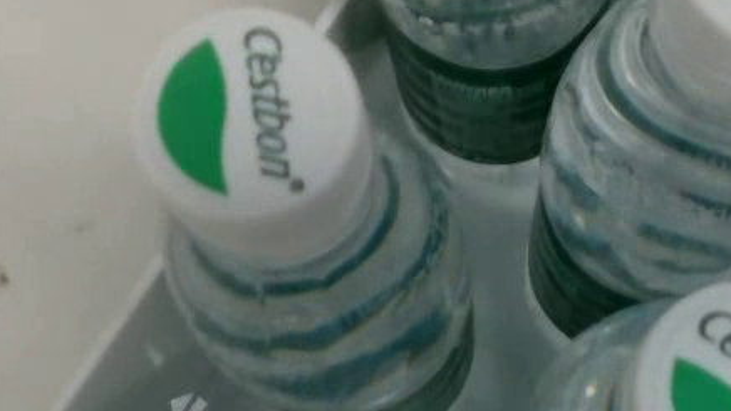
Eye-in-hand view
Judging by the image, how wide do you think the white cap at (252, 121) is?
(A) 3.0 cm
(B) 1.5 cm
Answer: A
